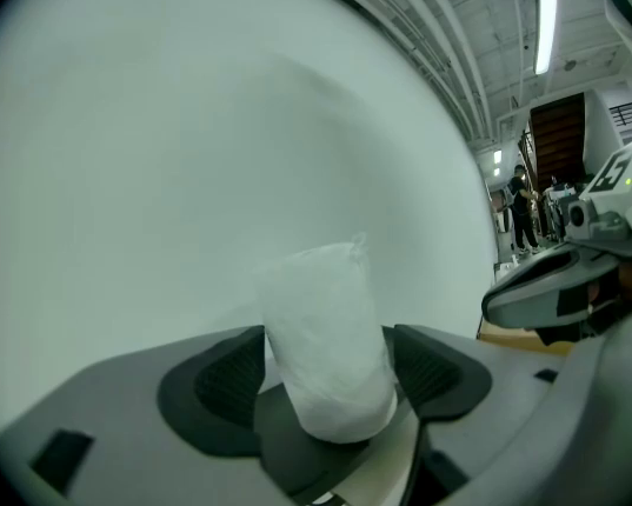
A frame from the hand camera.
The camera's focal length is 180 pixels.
1. What's the camera depth reading for the point at (317, 297) (m)? Reply in plain English.
Relative to the camera, the point at (317, 297) sits at a depth of 0.076 m.
2. does the point at (290, 202) sit closer to the lens than the point at (285, 307) does
No.
3. Find the distance between the point at (448, 310) and the camera. Give it in m. Reply in plain English.
Looking through the camera, the point at (448, 310) is about 0.385 m away.
4. Let me know the depth of the point at (225, 326). Give it in m. Reply in plain English.
Measured from the camera, the point at (225, 326) is 0.125 m away.
5. How far back from the lens is the point at (279, 132) (m)? Reply in plain English.
The point at (279, 132) lies at roughly 0.167 m from the camera.
6. What's the z-distance of the point at (268, 101) from the camera (m)? Reply in plain English.
The range from the camera to the point at (268, 101) is 0.161 m.
7. Now find how far the point at (279, 132) is from the point at (448, 310). Give it in m. Reply in plain English.
A straight line from the point at (448, 310) to the point at (279, 132) would be 0.527 m long.
